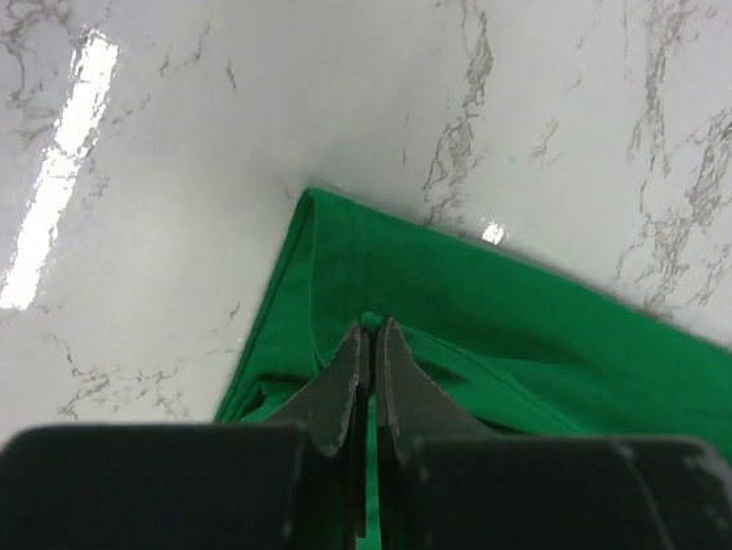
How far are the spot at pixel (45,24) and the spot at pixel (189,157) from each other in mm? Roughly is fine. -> 56 millimetres
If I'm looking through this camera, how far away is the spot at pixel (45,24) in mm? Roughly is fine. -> 155 millimetres
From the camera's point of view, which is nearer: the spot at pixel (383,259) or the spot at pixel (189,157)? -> The spot at pixel (189,157)
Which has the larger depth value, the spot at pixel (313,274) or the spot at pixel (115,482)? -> The spot at pixel (313,274)
